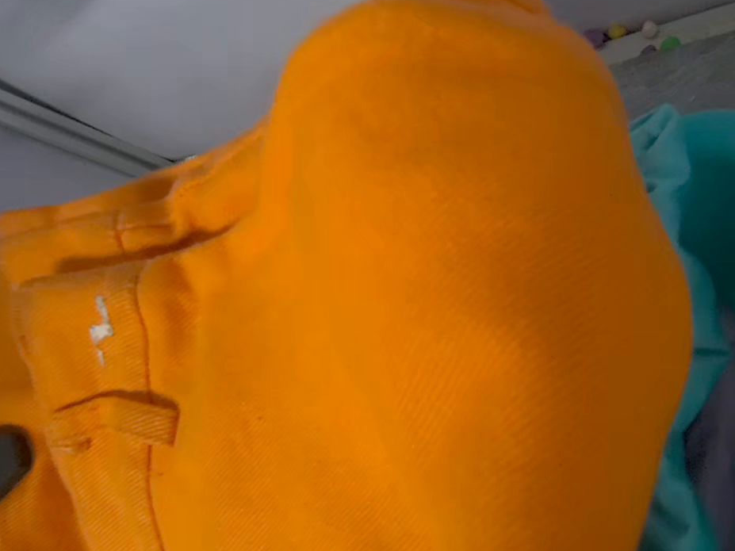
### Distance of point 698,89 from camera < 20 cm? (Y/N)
N

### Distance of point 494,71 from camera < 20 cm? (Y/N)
Y

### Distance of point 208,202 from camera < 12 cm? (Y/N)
N

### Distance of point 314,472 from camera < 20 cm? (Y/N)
Y

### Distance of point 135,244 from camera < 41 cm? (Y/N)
Y

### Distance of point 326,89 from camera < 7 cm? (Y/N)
N

